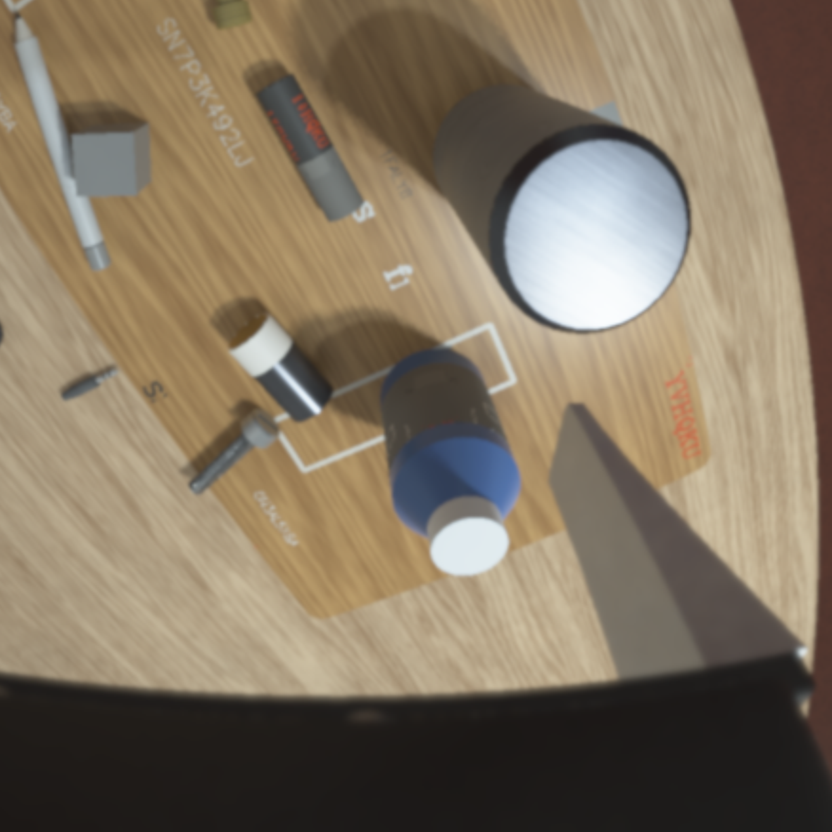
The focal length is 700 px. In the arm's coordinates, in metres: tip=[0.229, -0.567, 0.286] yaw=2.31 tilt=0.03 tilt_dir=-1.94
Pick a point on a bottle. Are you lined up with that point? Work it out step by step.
Bottle: at (449, 458)
Going straight down, the gripper lands at: (294, 165)
Error right in the picture ≈ 0.065 m
Error up in the picture ≈ -0.095 m
Picture right, in the arm's axes = (cos(yaw), sin(yaw)) = (cos(2.31), sin(2.31)) = (-0.674, 0.739)
Picture up, in the arm's axes = (-sin(yaw), cos(yaw)) = (-0.739, -0.674)
Move = error right × picture right + error up × picture up = 0.065 × (-0.674, 0.739) + (-0.095) × (-0.739, -0.674) = (0.026, 0.112) m
Target = tip + move = (0.229, -0.567) + (0.026, 0.112) = (0.255, -0.455) m
Length of the move = √(0.026² + 0.112²) = 0.115 m
Lined up (within 0.02 m)? 0.115 ≥ 0.02, so no
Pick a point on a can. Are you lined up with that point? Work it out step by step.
Can: at (563, 206)
Going straight down, the gripper lands at: (294, 165)
Error right in the picture ≈ 0.081 m
Error up in the picture ≈ 0.017 m (measured in the arm's xy plane; from this camera angle, the point appears below the landing spot)
Picture right, in the arm's axes = (cos(yaw), sin(yaw)) = (cos(2.31), sin(2.31)) = (-0.674, 0.739)
Picture up, in the arm's axes = (-sin(yaw), cos(yaw)) = (-0.739, -0.674)
Move = error right × picture right + error up × picture up = 0.081 × (-0.674, 0.739) + 0.017 × (-0.739, -0.674) = (-0.067, 0.048) m
Target = tip + move = (0.229, -0.567) + (-0.067, 0.048) = (0.162, -0.519) m
Length of the move = √((-0.067)² + 0.048²) = 0.082 m
Lined up (within 0.02 m)? 0.082 ≥ 0.02, so no
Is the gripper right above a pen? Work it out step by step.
Pen: at (59, 143)
Going straight down, the gripper lands at: (294, 165)
Error right in the picture ≈ -0.105 m
Error up in the picture ≈ 0.015 m
Picture right, in the arm's axes = (cos(yaw), sin(yaw)) = (cos(2.31), sin(2.31)) = (-0.674, 0.739)
Picture up, in the arm's axes = (-sin(yaw), cos(yaw)) = (-0.739, -0.674)
Move = error right × picture right + error up × picture up = -0.105 × (-0.674, 0.739) + 0.015 × (-0.739, -0.674) = (0.060, -0.088) m
Target = tip + move = (0.229, -0.567) + (0.060, -0.088) = (0.289, -0.655) m
Length of the move = √(0.060² + (-0.088)²) = 0.107 m
Lined up (within 0.02 m)? 0.107 ≥ 0.02, so no
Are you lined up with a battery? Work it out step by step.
Battery: at (310, 147)
Going straight down, the gripper lands at: (294, 165)
Error right in the picture ≈ 0.007 m
Error up in the picture ≈ 0.012 m
Picture right, in the arm's axes = (cos(yaw), sin(yaw)) = (cos(2.31), sin(2.31)) = (-0.674, 0.739)
Picture up, in the arm's axes = (-sin(yaw), cos(yaw)) = (-0.739, -0.674)
Move = error right × picture right + error up × picture up = 0.007 × (-0.674, 0.739) + 0.012 × (-0.739, -0.674) = (-0.014, -0.003) m
Target = tip + move = (0.229, -0.567) + (-0.014, -0.003) = (0.215, -0.570) m
Length of the move = √((-0.014)² + (-0.003)²) = 0.014 m
Lined up (within 0.02 m)? 0.014 < 0.02, so yes
